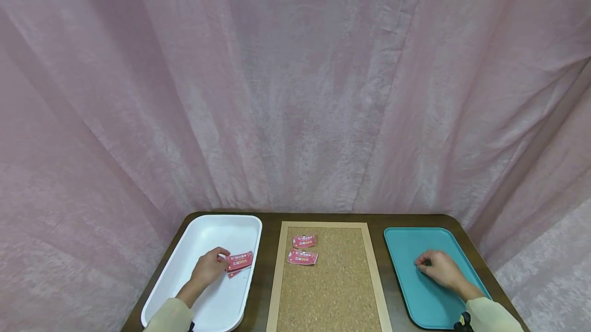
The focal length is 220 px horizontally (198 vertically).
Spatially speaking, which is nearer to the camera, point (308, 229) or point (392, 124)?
point (392, 124)

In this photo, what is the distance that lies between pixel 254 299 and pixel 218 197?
390mm

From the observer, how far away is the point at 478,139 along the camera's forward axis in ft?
1.809

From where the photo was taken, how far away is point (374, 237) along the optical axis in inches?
29.32

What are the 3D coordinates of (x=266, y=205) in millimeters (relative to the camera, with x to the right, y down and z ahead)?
(-110, 166, 844)

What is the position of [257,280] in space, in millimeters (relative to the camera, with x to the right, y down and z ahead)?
(-113, 377, 664)

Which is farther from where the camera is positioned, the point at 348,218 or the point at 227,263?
the point at 348,218

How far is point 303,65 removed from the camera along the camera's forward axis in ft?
1.517

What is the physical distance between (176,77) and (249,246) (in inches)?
22.52

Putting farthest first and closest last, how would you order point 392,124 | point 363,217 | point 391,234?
1. point 363,217
2. point 391,234
3. point 392,124

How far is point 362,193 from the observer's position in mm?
757

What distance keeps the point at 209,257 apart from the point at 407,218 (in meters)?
0.687

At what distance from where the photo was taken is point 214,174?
73.6cm

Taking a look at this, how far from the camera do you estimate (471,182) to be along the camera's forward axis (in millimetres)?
673

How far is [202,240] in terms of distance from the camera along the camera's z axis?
722 mm

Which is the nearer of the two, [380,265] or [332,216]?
[380,265]

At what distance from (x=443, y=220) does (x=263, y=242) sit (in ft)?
2.140

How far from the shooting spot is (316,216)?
0.839m

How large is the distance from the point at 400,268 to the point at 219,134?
677mm

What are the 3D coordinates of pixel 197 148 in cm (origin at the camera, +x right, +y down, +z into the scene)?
(-28.8, -5.6, 65.8)

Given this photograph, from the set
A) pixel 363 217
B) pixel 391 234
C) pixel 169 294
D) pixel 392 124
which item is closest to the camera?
pixel 392 124

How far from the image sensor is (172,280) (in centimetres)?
63.9

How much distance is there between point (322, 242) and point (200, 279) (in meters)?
0.372
